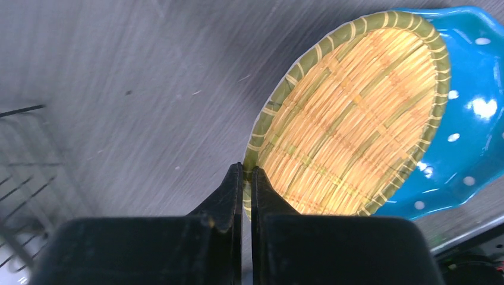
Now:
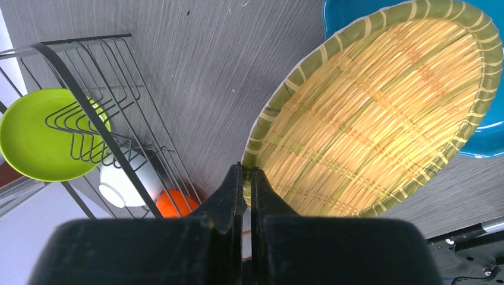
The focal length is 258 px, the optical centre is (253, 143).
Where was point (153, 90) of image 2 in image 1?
[71, 164]
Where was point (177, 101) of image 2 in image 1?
[105, 176]
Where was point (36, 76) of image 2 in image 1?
out of view
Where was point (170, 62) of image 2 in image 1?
[99, 137]
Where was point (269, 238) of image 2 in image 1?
on the gripper
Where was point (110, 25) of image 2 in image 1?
[10, 92]
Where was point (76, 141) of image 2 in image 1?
out of view
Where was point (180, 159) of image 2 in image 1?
hidden
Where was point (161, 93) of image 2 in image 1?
[83, 168]
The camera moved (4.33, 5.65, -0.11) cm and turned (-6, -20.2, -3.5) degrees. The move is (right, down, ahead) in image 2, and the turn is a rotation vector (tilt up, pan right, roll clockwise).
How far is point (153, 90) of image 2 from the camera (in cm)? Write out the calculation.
In image 1: (71, 164)
Lens distortion: small
Corrected for the turn = (71, 164) rotated by (6, 20.2, 3.5) degrees = (184, 129)
Shift in y = 129 - 90 = 39 px
Pixels from centre = 129 - 143 = -14 px
Depth = (focal length × move down - pixels from centre × move ahead) / shift = (258 × 5.65 - (-14) × (-0.11)) / 39 = (1457.7 - 1.54) / 39 = 1456.16 / 39 = 37.3 cm
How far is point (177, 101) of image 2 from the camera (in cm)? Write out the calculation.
In image 1: (105, 176)
Lens distortion: small
Corrected for the turn = (105, 176) rotated by (6, 20.2, 3.5) degrees = (209, 141)
Shift in y = 141 - 101 = 40 px
Pixels from centre = 141 - 143 = -2 px
Depth = (focal length × move down - pixels from centre × move ahead) / shift = (258 × 5.65 - (-2) × (-0.11)) / 40 = (1457.7 - 0.22) / 40 = 1457.48 / 40 = 36.4 cm
